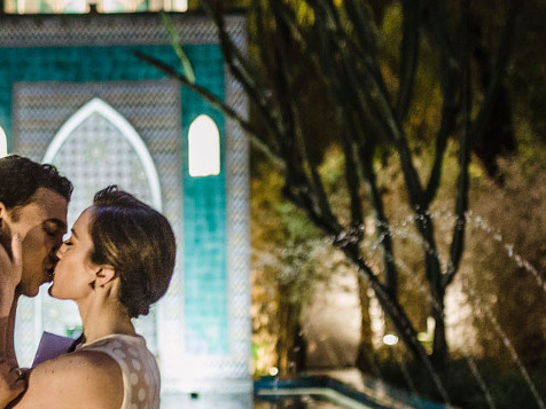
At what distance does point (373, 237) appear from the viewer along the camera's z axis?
1502 cm

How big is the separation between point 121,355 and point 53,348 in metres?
0.28

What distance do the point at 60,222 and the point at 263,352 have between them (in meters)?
16.0

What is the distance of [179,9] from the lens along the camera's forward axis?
18.4 m

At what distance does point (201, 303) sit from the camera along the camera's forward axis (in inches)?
660

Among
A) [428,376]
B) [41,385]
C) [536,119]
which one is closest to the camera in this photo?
[41,385]

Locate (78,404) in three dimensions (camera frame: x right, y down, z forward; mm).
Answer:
(-451, 466, 2817)

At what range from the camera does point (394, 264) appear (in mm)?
13787

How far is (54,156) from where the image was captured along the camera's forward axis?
17184 mm

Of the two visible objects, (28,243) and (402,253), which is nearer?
(28,243)

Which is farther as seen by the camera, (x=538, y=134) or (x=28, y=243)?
(x=538, y=134)

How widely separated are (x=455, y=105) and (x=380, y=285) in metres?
2.06

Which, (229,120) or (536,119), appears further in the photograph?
(536,119)

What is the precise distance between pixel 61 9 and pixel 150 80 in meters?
2.09

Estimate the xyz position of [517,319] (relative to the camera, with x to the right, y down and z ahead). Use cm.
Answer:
(317, 150, 1624)

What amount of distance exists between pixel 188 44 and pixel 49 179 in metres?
14.5

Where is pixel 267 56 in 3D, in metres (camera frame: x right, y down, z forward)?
(-0.07, -1.70, 14.42)

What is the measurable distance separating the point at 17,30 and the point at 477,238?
6.90 meters

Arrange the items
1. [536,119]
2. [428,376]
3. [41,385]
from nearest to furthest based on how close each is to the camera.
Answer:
[41,385] < [428,376] < [536,119]

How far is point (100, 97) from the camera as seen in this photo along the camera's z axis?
56.0 feet

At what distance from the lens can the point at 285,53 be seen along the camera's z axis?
14.0 metres

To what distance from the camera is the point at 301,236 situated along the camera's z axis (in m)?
20.2

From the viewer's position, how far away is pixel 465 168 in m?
12.8
